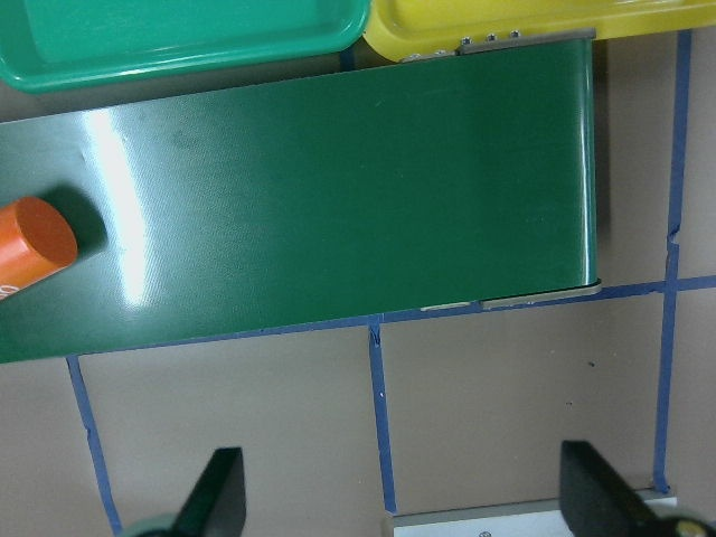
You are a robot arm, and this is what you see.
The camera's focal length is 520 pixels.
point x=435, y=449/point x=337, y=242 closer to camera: point x=337, y=242
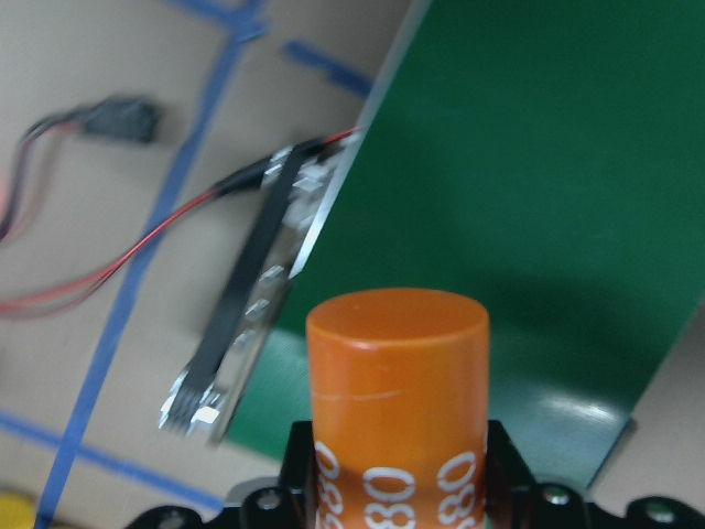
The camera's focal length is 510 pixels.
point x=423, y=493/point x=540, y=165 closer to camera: point x=423, y=493
